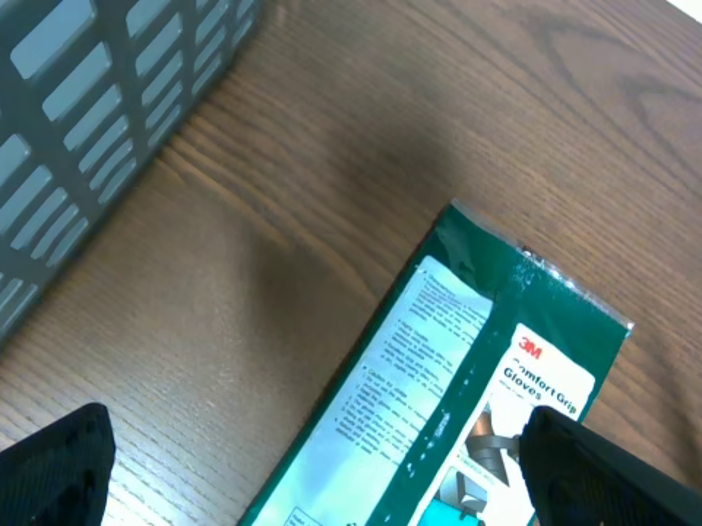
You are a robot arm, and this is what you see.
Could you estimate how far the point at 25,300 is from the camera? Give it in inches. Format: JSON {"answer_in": 7.7}
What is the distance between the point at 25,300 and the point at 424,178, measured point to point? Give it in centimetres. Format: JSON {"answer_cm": 23.5}
